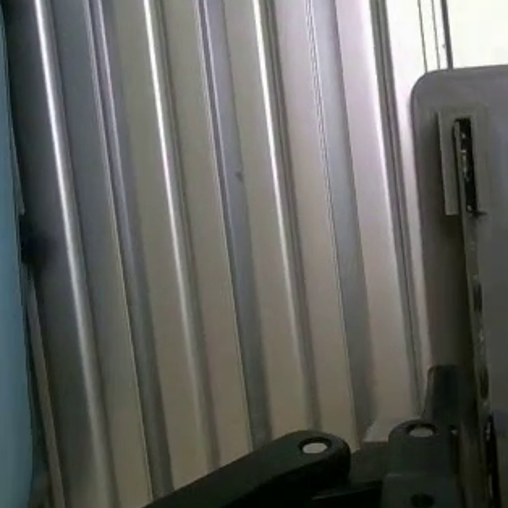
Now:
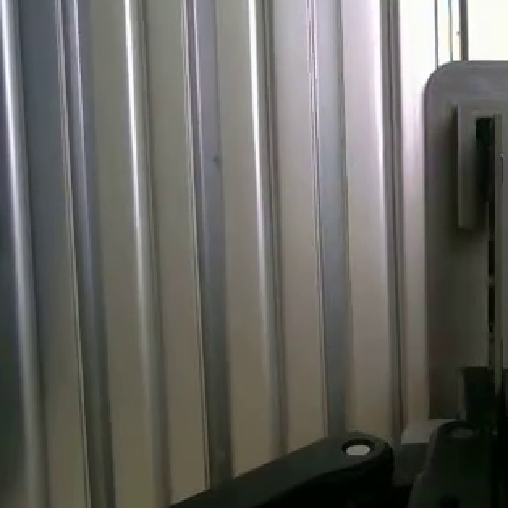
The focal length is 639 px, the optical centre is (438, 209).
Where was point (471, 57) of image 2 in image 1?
[454, 66]
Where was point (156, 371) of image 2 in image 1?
[199, 362]
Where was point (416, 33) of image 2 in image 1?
[404, 49]
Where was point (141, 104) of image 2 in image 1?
[170, 130]
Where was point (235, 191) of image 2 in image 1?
[257, 200]
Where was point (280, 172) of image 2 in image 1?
[295, 180]
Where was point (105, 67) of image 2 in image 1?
[136, 100]
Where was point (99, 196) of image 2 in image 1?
[139, 213]
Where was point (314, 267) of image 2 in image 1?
[331, 261]
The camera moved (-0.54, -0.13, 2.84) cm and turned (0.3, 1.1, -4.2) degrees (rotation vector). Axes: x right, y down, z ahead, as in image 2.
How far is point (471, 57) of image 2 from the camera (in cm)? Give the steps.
Match in image 1: (454, 66)
Lens distortion: small
Without the rotation = (454, 66) rotated by (-0.3, -1.1, 4.2) degrees = (452, 71)
Parallax in x = 452 - 471 = -19 px
Pixels from centre = 452 - 438 = 14 px
Depth = (focal length · move right - pixels from centre · move ahead) / parallax = (639 · (-0.54) - 14 · 2.84) / (-19) = (-345.06 - 39.76) / (-19) = -384.82 / (-19) = 20.3 cm
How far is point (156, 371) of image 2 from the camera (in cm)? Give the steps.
Match in image 1: (199, 362)
Lens distortion: small
Without the rotation = (199, 362) rotated by (-0.3, -1.1, 4.2) degrees = (174, 348)
Parallax in y = 348 - 371 = -23 px
Pixels from centre = 348 - 209 = 139 px
Depth = (focal length · move down - pixels from centre · move ahead) / parallax = (639 · (-0.13) - 139 · 2.84) / (-23) = (-83.07 - 394.76) / (-23) = -477.83 / (-23) = 20.8 cm
